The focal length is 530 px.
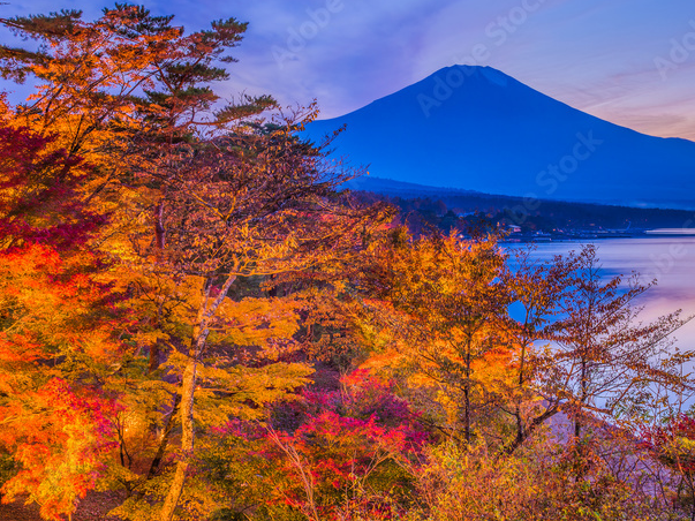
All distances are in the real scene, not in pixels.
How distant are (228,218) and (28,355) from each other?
3802 mm

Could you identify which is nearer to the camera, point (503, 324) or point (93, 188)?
point (503, 324)

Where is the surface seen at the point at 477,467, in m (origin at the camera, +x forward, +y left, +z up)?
(6.20, -1.55, -2.43)

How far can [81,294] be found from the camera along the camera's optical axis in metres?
9.13

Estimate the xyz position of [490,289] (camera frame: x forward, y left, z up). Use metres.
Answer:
(10.34, -2.89, -0.58)

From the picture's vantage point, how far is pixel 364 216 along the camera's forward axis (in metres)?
11.8

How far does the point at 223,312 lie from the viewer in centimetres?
1188

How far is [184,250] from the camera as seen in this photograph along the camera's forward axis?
10.6m

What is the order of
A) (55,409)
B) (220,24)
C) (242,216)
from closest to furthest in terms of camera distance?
(55,409) < (242,216) < (220,24)

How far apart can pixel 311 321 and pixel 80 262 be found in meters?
17.2

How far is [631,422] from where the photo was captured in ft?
26.5

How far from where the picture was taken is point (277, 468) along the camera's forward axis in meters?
10.3

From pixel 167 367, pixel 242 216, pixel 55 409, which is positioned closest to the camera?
pixel 55 409

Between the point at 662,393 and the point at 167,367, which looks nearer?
the point at 662,393

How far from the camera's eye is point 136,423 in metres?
12.2

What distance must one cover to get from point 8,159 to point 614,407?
10851mm

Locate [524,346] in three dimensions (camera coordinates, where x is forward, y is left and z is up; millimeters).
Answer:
(10276, -3566, -1709)

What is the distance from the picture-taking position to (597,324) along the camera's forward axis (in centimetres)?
1016

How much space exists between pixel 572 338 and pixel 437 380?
2.93 meters

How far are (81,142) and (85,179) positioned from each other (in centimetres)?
153

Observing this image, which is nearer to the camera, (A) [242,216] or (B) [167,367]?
(A) [242,216]

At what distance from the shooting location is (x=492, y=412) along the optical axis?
436 inches

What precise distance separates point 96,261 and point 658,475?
9267mm
